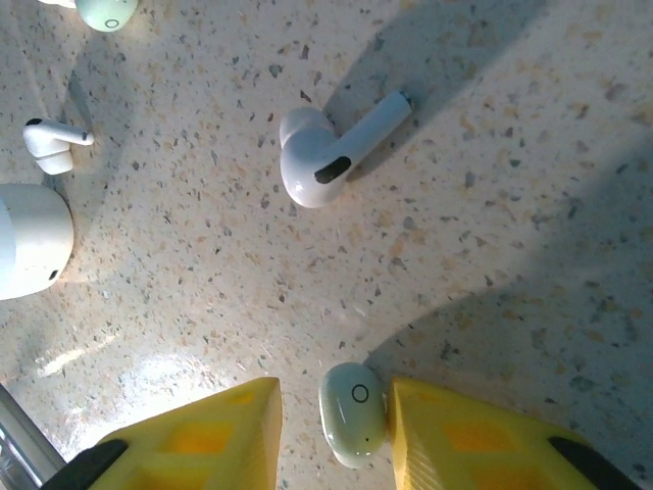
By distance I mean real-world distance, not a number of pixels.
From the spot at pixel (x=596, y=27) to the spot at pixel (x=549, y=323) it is 5 cm.
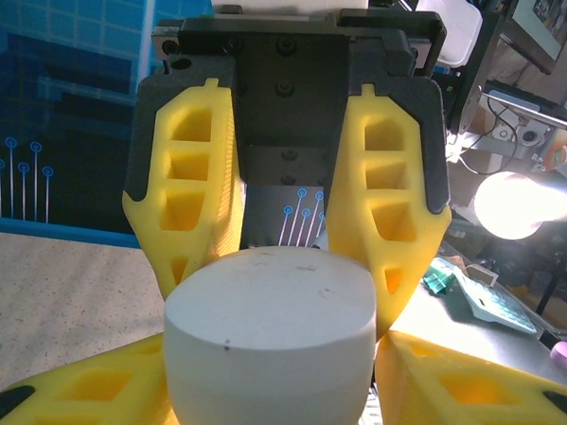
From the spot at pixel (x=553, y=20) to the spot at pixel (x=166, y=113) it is 73 cm.
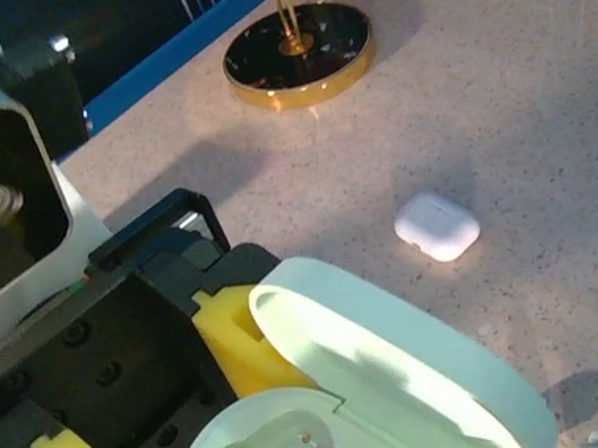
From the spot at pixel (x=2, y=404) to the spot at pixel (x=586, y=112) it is 48 cm.
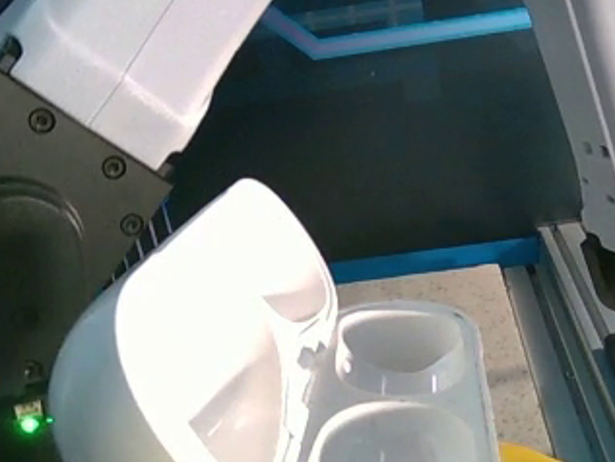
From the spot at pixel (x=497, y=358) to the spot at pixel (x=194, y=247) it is 50 cm.
